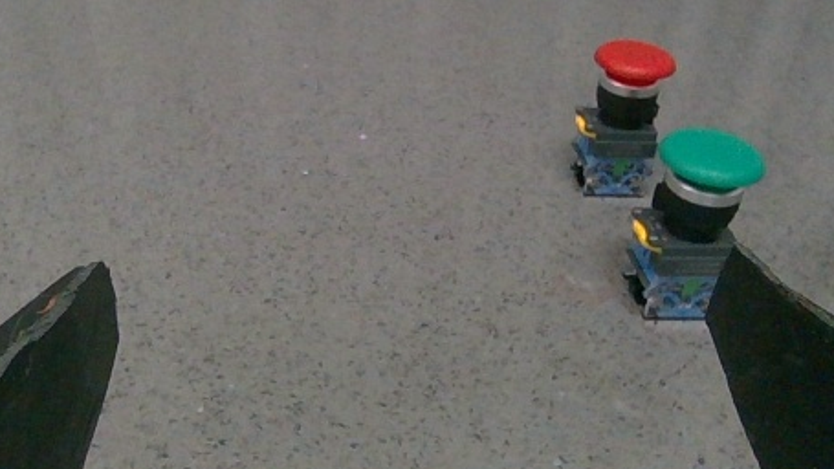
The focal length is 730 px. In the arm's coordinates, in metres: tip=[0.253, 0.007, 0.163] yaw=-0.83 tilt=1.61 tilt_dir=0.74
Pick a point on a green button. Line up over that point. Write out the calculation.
Green button: pixel (693, 226)
Where the gripper would land: below the picture
Gap right in the picture ≈ 0.135 m
Gap up in the picture ≈ 0.157 m
Picture right, in the arm's axes = (cos(yaw), sin(yaw)) = (cos(-0.83), sin(-0.83)) = (0.675, -0.738)
Picture up, in the arm's axes = (-sin(yaw), cos(yaw)) = (0.738, 0.675)
Move = gap right × picture right + gap up × picture up = 0.135 × (0.675, -0.738) + 0.157 × (0.738, 0.675) = (0.207, 0.006) m
New position = tip + move = (0.253, 0.007) + (0.207, 0.006) = (0.460, 0.013) m
Length of the move = √(0.207² + 0.006²) = 0.207 m
Lined up before moving (within 0.02 m)? 0.207 ≥ 0.02, so no
